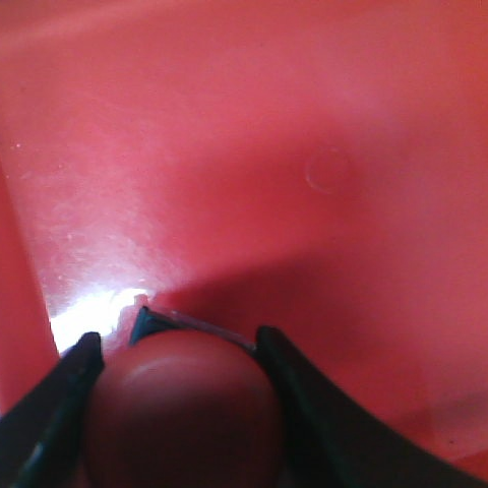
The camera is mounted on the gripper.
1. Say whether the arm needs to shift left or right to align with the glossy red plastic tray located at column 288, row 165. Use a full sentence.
Horizontally, the glossy red plastic tray is offset from the gripper to the right.
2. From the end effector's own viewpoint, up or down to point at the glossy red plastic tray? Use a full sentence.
To be aimed dead at the glossy red plastic tray, I should move in my camera view up.
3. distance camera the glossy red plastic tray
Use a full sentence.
The image puts the glossy red plastic tray at a depth of 18.8 centimeters.
